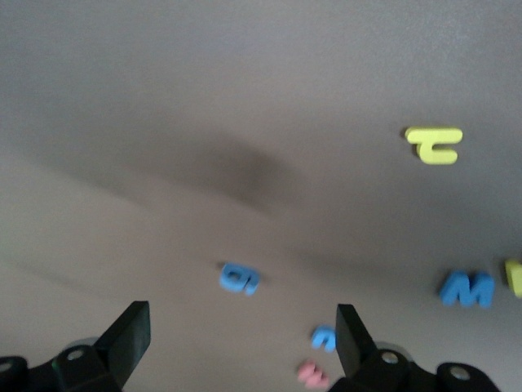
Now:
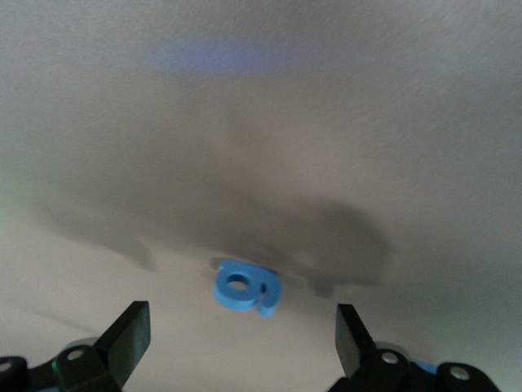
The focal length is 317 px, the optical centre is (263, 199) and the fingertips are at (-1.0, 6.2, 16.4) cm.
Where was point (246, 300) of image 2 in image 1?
[238, 285]
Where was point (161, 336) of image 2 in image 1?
[165, 315]
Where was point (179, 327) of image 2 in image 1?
[183, 307]
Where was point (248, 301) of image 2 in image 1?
[239, 286]
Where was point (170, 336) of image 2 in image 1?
[172, 313]
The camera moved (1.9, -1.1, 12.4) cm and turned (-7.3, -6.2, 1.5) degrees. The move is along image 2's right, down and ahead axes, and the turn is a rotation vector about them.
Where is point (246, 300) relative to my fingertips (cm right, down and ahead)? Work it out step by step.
In image 1: (238, 285)
Lens distortion: small
Corrected for the turn = (238, 285) rotated by (7.3, 6.2, -1.5) degrees = (274, 243)
Parallax in y = 243 - 300 = -57 px
Pixels from centre = 243 - 199 = 44 px
Depth = (focal length · move down - pixels from centre · move ahead) / parallax = (317 · (-1.1) - 44 · 12.4) / (-57) = (-348.7 - 545.6) / (-57) = -894.3 / (-57) = 15.7 cm
Right of the camera = (x - centre x) · depth / focal length = (246 - 263) · 15.7 / 317 = -0.8 cm
Down from the camera = (y - centre y) · depth / focal length = (300 - 199) · 15.7 / 317 = 5.0 cm
Offset = (right, down, depth) - fingertips = (-0.8, 5.0, 15.7) - (-1.0, 6.2, 16.4) = (0.2, -1.2, -0.7) cm
Between the fingers? maybe
